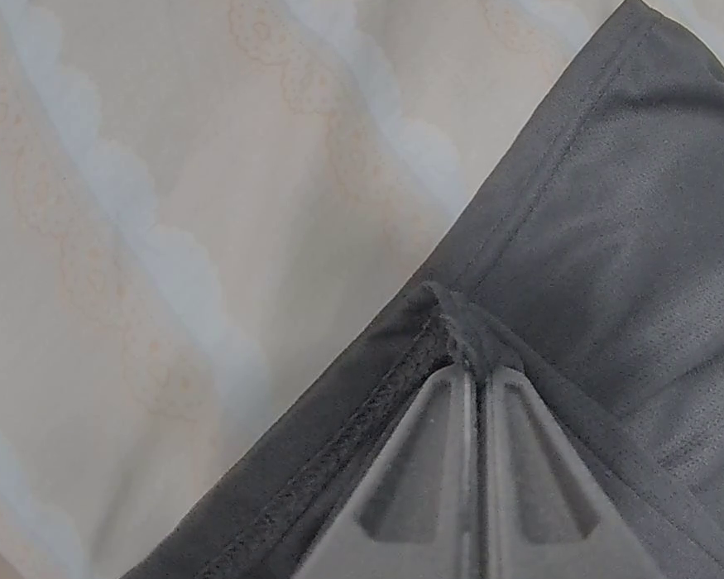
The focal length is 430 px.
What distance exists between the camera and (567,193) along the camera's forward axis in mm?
118

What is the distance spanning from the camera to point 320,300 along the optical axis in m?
0.114

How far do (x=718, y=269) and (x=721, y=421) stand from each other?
5.4cm

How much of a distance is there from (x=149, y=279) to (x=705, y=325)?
0.165 metres

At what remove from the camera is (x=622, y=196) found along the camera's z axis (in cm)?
11.7

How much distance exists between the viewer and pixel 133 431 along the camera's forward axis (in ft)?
0.357

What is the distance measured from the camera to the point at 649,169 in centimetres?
11.7

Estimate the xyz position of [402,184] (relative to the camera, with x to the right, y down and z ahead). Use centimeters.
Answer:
(1.1, -2.9, 11.8)

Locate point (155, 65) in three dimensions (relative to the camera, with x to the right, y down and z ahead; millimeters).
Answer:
(-62, -58, 110)

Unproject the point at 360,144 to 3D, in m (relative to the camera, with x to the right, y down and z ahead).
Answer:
(-0.001, -0.039, 0.116)

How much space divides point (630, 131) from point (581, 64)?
0.031 m

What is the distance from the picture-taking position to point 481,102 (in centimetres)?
12.1

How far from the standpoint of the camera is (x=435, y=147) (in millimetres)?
119

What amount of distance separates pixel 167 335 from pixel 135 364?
0.011 m

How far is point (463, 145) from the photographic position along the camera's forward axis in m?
0.120

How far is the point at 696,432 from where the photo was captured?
115mm

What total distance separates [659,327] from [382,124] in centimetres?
10.5

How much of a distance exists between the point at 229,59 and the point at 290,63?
0.018 m
